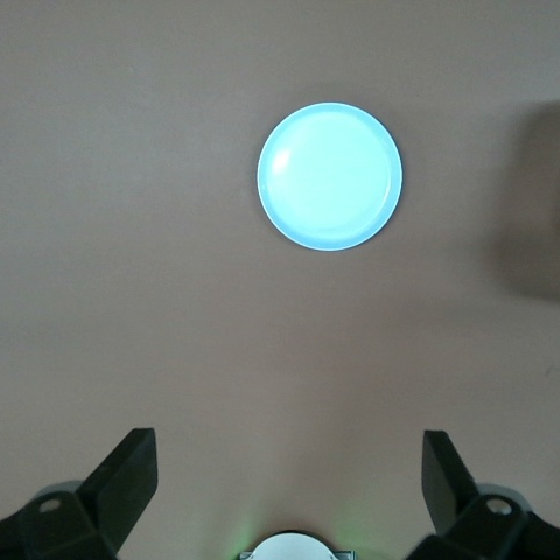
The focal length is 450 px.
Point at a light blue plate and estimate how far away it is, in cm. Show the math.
Location: (330, 166)
Edge pixels: (330, 103), (330, 250)
Span in the image = 250 - 103 = 147 px
Actual span ≈ 18.6 cm
Distance = focal length * actual span / span in the image = 450 * 18.6 / 147 = 56.9 cm
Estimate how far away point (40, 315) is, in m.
0.655
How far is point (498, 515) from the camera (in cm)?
10.1
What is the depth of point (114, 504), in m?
0.121
